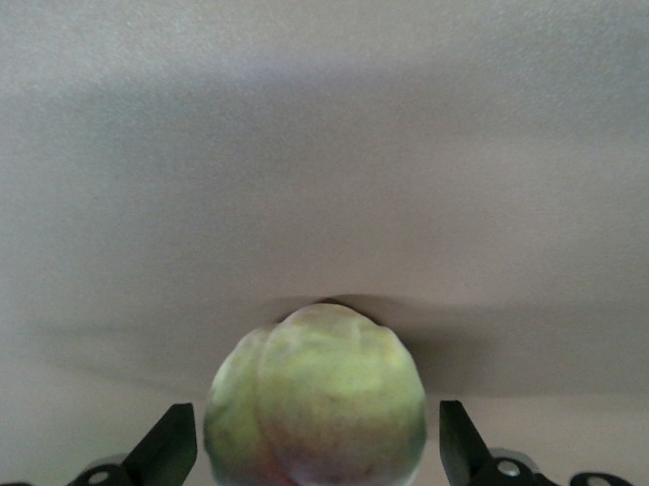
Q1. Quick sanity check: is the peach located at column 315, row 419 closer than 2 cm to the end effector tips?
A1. nope

